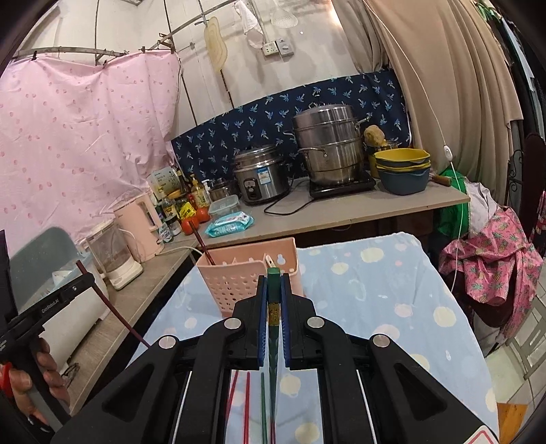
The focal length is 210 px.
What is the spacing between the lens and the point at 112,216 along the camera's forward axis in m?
0.756

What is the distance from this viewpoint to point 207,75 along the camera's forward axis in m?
1.056

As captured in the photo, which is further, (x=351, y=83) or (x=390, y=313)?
(x=351, y=83)

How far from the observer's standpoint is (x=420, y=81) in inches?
25.72

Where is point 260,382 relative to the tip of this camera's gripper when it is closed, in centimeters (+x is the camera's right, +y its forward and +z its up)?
(-2.3, 14.6, -20.8)

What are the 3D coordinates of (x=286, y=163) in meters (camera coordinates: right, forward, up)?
(0.069, 1.201, 0.390)

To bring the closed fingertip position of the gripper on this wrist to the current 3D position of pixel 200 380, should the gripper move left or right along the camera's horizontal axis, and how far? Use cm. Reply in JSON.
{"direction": "left", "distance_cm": 2.1}

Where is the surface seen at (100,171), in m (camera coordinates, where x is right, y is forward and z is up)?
(-0.780, 0.682, 0.261)

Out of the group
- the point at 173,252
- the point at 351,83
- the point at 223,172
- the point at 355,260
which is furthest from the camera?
the point at 223,172

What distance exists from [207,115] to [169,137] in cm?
29.8

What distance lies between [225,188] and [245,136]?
0.325 meters

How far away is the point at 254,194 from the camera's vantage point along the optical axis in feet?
3.165

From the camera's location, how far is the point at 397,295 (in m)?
0.352

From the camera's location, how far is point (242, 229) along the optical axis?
79.1 cm

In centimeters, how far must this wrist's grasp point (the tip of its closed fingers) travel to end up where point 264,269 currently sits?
22.0

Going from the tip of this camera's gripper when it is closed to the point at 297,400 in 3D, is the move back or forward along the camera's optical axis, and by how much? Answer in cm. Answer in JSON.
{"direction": "forward", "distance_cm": 10.2}

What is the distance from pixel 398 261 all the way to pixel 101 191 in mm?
1122

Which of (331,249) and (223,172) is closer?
(331,249)

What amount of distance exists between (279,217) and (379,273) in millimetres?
461

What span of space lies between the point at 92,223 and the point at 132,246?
0.762 ft

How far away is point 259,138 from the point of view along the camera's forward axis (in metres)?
1.124

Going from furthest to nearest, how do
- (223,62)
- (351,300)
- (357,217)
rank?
(223,62)
(357,217)
(351,300)

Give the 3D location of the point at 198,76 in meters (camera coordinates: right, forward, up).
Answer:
(-0.500, 1.063, 1.010)

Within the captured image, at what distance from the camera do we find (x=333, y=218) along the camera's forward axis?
26.61 inches

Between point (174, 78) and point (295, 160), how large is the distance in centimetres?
100.3

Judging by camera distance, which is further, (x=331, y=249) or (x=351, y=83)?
(x=351, y=83)

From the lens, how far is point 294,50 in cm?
92.4
